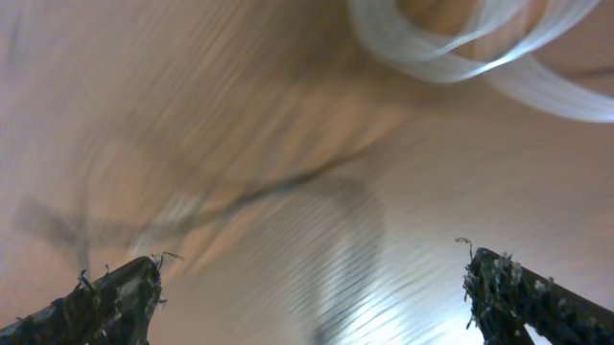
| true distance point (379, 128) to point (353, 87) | 0.031 meters |
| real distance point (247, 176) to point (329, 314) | 0.113 meters |
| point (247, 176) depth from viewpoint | 0.226 meters |
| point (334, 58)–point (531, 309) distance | 0.172 meters |
